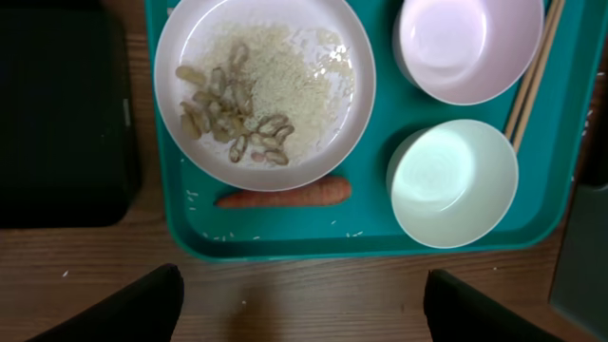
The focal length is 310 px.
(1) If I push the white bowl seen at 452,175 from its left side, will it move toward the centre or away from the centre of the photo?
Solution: away from the centre
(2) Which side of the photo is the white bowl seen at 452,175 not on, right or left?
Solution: left
